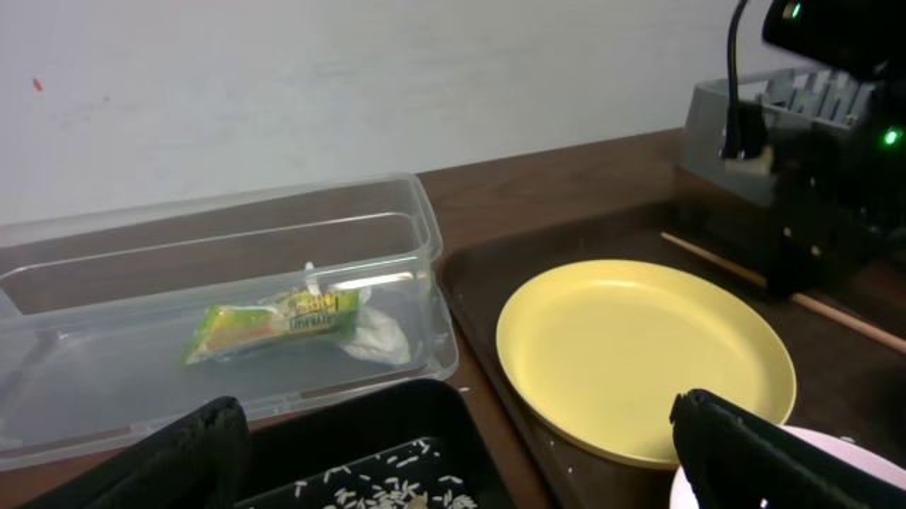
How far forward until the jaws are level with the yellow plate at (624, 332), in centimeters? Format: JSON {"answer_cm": 20.8}
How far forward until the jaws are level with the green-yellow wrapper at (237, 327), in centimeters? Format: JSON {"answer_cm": 20.6}
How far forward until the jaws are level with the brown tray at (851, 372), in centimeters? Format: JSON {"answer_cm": 16.3}
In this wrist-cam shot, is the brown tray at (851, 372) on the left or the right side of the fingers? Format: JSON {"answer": "right"}
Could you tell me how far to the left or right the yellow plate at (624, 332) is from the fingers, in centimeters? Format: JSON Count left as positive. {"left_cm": -12.4}
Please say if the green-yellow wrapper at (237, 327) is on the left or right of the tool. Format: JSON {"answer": "left"}
